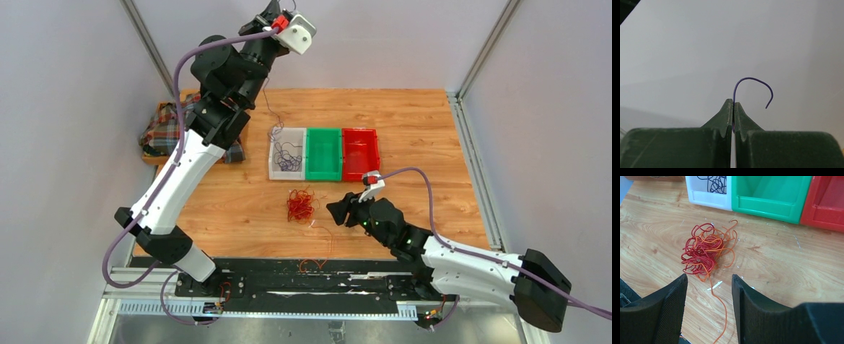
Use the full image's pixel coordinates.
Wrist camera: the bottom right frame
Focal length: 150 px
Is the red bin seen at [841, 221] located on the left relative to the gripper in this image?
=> no
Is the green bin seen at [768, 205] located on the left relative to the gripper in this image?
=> no
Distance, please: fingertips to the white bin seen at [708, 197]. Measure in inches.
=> Around 9 inches, I'd say.
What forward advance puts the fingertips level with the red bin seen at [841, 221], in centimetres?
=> Approximately 8 centimetres.
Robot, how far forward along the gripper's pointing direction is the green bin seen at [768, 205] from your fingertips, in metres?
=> Looks like 0.14 metres.
